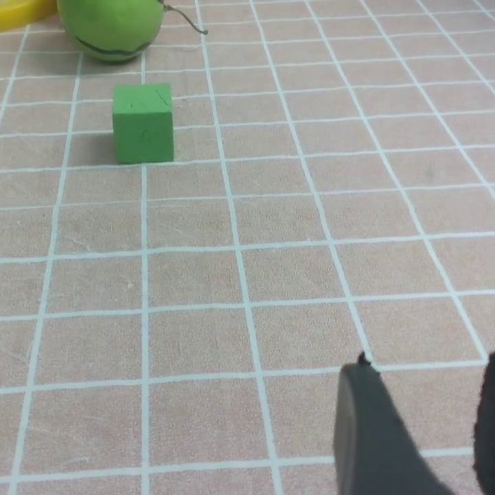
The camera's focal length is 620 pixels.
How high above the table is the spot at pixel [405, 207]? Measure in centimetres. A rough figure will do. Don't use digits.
zero centimetres
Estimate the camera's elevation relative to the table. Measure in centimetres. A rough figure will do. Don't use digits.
twenty-two centimetres
